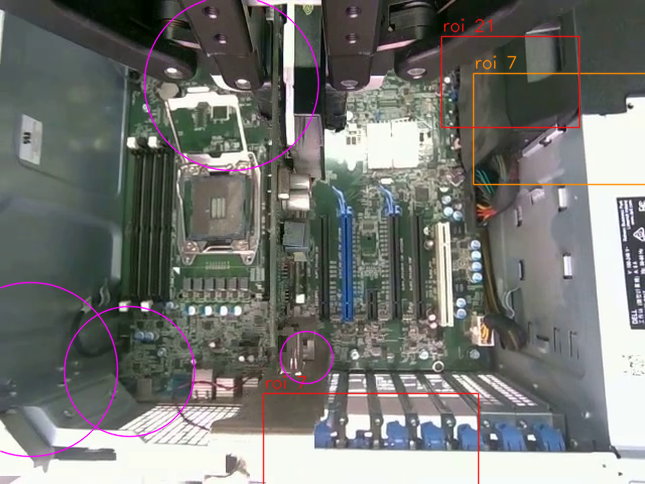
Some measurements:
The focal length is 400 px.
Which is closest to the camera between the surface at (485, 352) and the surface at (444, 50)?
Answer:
The surface at (444, 50).
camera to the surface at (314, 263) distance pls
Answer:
346mm.
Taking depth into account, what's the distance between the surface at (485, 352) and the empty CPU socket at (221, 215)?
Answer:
257mm.
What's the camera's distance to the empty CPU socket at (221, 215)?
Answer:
358mm.
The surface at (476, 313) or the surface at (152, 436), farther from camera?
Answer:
The surface at (476, 313).
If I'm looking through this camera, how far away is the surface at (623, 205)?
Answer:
194mm.
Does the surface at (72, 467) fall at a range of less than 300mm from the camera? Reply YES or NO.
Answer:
YES.
